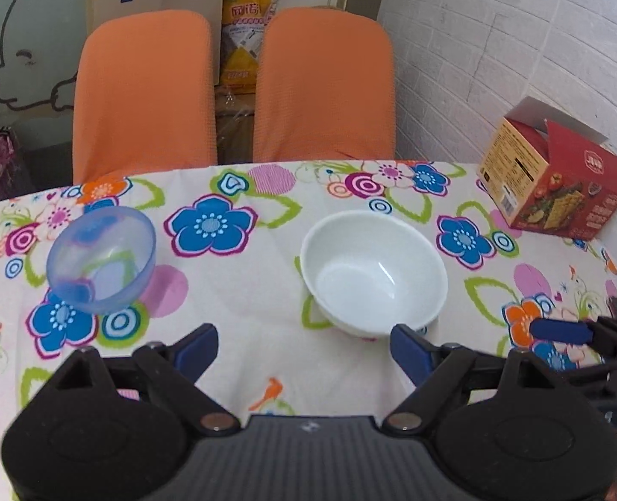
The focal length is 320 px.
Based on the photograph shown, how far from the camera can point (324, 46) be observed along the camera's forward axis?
0.672 meters

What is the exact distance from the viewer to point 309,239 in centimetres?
24.7

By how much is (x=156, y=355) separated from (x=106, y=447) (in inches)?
1.79

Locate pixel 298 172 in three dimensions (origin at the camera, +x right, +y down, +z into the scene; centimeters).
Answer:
(-1.2, -9.5, 37.9)

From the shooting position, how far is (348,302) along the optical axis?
10.19 inches

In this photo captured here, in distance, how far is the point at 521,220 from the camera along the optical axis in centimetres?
36.1

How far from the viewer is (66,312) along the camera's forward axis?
0.215m

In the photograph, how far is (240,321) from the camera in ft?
0.793

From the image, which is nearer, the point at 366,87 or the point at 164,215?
the point at 164,215

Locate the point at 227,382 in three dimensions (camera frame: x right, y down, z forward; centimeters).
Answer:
(-5.8, 9.4, 20.8)

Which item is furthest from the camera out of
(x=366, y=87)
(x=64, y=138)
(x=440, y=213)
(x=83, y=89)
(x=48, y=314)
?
(x=64, y=138)

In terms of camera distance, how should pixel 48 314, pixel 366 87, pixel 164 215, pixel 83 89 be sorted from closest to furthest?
pixel 48 314, pixel 164 215, pixel 83 89, pixel 366 87

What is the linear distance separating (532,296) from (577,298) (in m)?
0.098

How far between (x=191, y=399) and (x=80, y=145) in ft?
2.679

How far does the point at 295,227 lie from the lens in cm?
31.8

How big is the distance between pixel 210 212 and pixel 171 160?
0.478m

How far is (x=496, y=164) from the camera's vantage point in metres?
0.397

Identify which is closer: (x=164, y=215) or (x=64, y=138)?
(x=164, y=215)

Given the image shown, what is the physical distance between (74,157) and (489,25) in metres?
1.079

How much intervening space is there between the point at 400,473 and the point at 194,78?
0.751 m

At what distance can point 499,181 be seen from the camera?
0.394 metres

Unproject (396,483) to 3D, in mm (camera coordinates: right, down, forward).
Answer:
(15, 40, 42)

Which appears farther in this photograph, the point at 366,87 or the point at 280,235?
the point at 366,87
